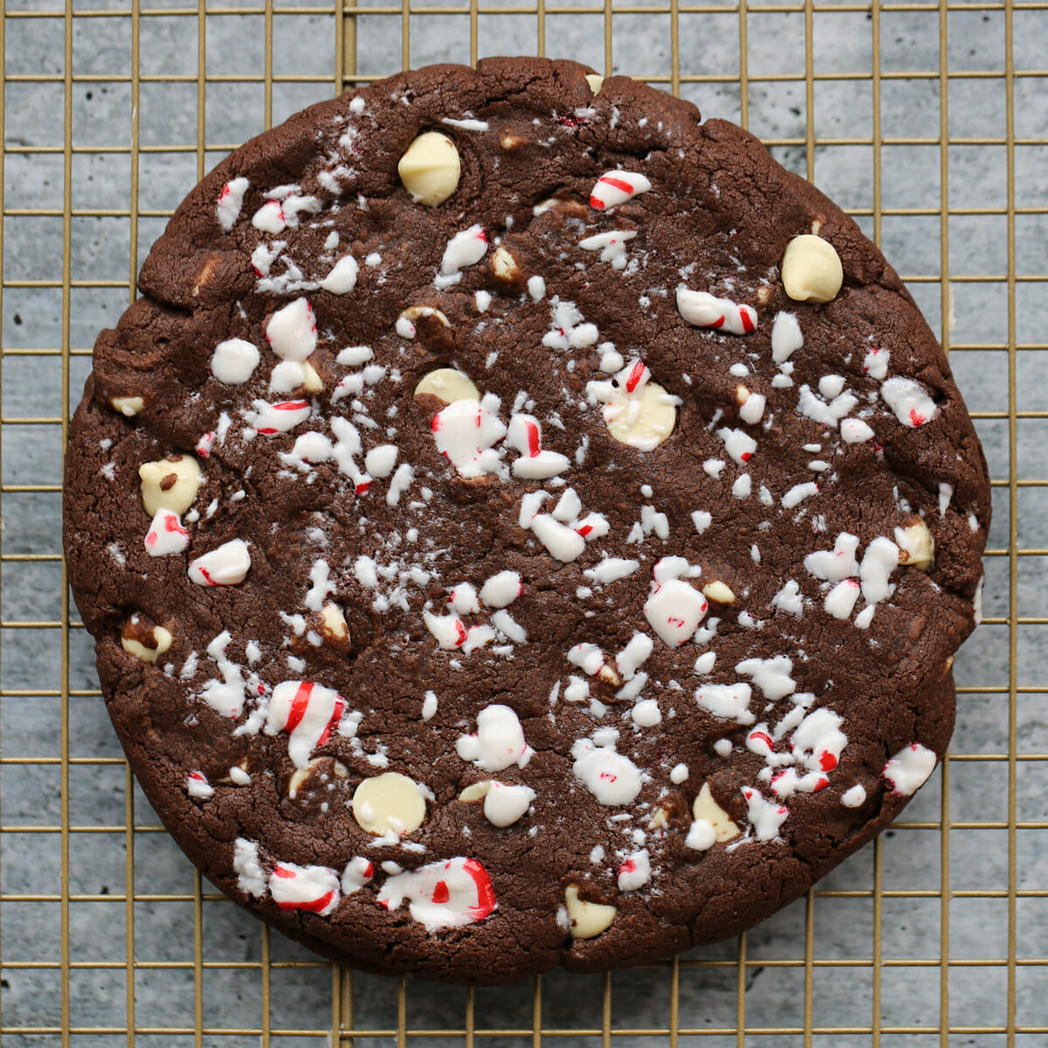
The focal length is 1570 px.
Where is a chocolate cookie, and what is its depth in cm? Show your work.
Location: (519, 524)
Opposite edges: (230, 159), (808, 882)
Apparent size = sqrt((808 - 230)^2 + (882 - 159)^2) = 926 px
Real size: about 14.3 cm
Distance from the camera = focal length * real size / apparent size = 1570 * 14.3 / 926 = 24.2 cm
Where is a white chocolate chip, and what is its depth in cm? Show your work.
Location: (430, 168)
Opposite edges: (426, 206), (435, 131)
Apparent size = sqrt((435 - 426)^2 + (206 - 131)^2) = 76 px
Real size: about 1.2 cm
Distance from the camera = focal length * real size / apparent size = 1570 * 1.2 / 76 = 24.8 cm
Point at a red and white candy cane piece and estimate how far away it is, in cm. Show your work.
Location: (442, 892)
Opposite edges: (378, 892), (493, 892)
Apparent size = 493 - 378 = 115 px
Real size: about 1.8 cm
Distance from the camera = focal length * real size / apparent size = 1570 * 1.8 / 115 = 24.6 cm
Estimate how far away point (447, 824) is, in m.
0.240
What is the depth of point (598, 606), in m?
0.241
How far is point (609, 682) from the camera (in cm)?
24.1
